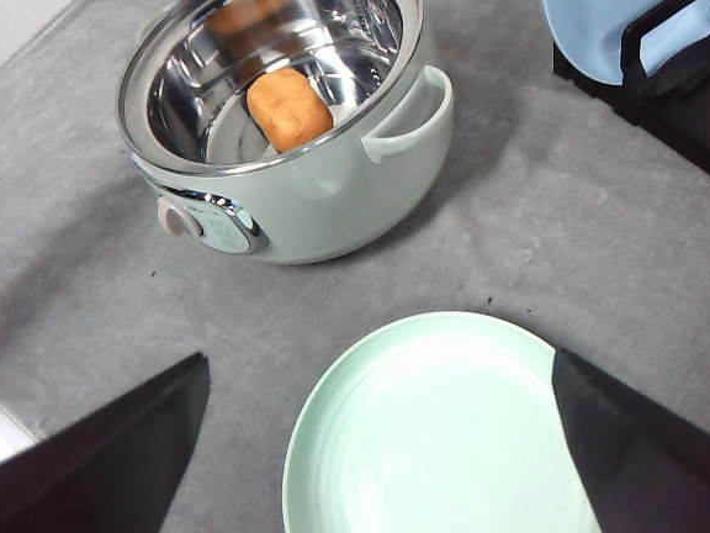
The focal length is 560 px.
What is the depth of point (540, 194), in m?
0.44
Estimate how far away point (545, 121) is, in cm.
47.5
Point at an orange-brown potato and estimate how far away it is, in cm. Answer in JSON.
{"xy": [287, 107], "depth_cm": 42.4}
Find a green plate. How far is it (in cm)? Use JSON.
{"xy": [429, 431], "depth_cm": 35.6}
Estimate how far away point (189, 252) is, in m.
0.50
